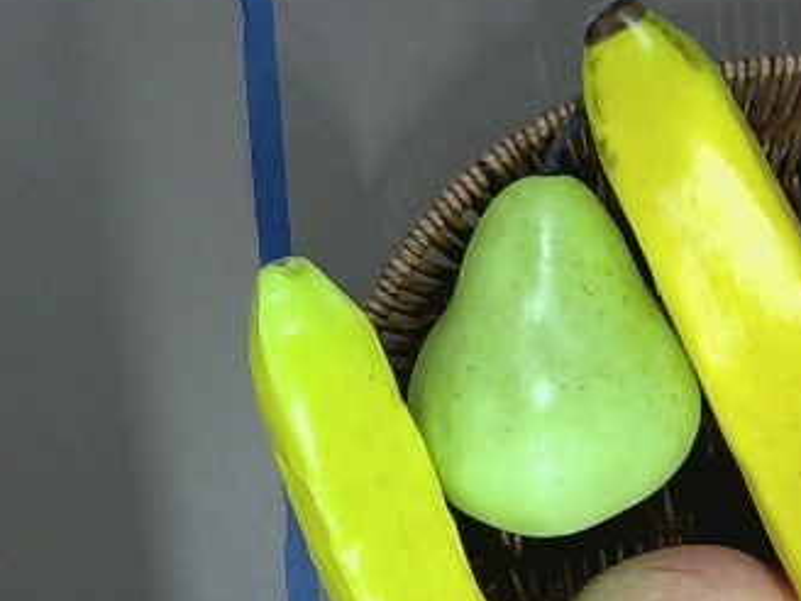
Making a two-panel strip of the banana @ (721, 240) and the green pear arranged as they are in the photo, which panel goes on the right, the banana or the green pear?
The banana
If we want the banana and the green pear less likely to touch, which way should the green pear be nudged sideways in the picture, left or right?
Left
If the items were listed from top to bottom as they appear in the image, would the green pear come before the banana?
No
